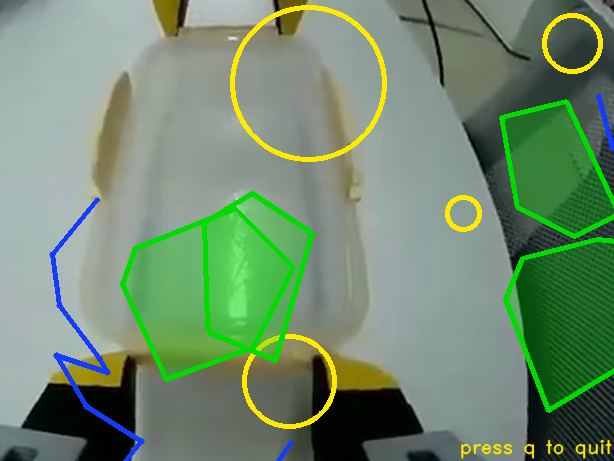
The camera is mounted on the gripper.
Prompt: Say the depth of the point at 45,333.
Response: Its depth is about 15.4 cm.

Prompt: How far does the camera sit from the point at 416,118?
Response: Looks like 26.8 cm.

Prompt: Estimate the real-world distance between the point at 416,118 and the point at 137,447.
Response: The distance is about 30.5 cm.

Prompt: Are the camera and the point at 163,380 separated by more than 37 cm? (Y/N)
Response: N

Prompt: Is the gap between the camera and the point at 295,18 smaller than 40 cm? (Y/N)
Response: Y

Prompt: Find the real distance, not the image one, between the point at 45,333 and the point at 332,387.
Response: Best guess: 17.3 cm.

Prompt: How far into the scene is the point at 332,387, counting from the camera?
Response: Depth: 9.1 cm.

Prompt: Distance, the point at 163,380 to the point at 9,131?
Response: Just about 25.0 cm.

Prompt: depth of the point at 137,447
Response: I'd say 14.1 cm.

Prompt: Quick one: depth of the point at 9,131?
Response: Approximately 20.2 cm.

